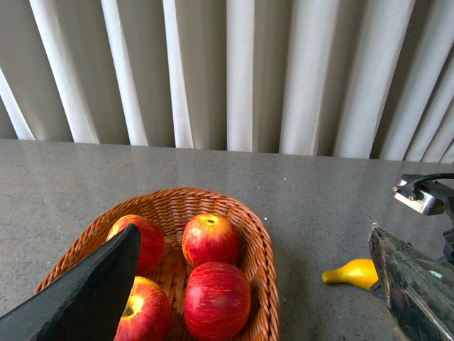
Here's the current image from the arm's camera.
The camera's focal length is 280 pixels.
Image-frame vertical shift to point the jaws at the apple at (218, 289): Down
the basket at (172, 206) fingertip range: 34cm
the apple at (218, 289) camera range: 26cm
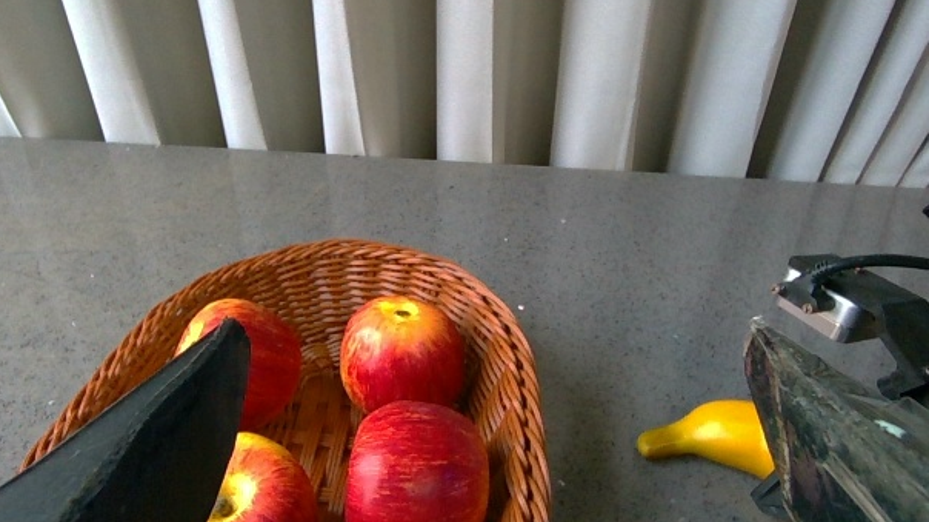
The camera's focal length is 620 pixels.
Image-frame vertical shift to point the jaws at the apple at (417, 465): Down
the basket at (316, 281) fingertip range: 34cm
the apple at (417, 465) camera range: 26cm
